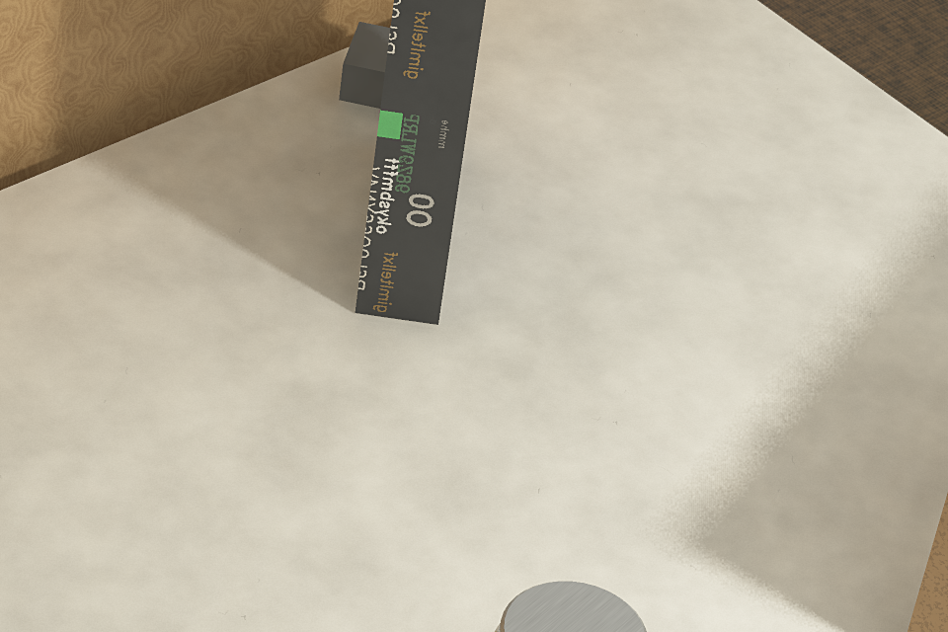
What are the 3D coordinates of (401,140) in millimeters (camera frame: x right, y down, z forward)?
(-43, -105, 1994)

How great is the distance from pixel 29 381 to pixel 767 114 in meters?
0.579

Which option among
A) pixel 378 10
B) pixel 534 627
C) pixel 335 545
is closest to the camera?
pixel 534 627

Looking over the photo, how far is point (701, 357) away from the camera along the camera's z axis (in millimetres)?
2092

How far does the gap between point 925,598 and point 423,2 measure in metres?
0.445

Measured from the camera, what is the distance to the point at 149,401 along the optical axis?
2.002m

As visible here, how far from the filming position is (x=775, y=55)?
7.701 feet

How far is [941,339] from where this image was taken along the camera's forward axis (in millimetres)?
2133

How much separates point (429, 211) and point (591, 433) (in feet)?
0.545

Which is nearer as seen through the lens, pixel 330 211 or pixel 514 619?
pixel 514 619

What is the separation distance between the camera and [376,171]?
2.011 meters

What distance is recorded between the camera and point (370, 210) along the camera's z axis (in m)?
2.031

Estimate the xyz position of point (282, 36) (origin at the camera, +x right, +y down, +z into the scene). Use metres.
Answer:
(-0.130, -0.191, 2.283)

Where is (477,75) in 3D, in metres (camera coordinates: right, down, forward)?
(0.002, -0.165, 2.288)

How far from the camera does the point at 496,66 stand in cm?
229.9

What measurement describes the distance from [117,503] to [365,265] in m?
0.234

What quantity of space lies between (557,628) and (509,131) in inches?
22.41

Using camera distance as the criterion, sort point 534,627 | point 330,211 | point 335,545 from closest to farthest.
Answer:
point 534,627 → point 335,545 → point 330,211

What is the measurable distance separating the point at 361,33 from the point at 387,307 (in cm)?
25.9

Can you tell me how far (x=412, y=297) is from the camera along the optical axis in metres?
2.072

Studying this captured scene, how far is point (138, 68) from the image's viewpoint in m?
2.200

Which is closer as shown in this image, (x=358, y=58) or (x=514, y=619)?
(x=514, y=619)

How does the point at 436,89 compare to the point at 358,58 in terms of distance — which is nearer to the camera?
the point at 436,89
